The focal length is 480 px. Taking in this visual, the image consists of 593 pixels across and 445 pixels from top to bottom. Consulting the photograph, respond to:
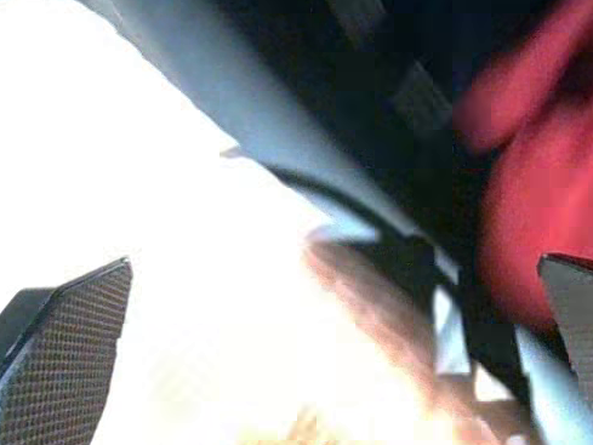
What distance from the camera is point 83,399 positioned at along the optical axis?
0.09 meters

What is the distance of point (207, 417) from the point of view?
0.546 feet

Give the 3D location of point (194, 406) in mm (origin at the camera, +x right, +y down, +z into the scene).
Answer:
(-36, 65, 168)

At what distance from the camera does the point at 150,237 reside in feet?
0.59

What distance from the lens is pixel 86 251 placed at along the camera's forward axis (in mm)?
180

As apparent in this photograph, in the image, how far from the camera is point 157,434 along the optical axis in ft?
0.54

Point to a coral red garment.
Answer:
[564,192]

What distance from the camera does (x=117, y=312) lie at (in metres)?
0.10

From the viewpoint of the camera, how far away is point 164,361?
17.2 centimetres

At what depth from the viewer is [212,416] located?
16.6 cm

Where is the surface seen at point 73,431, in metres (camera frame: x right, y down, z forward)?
(-0.039, 0.036, 0.081)
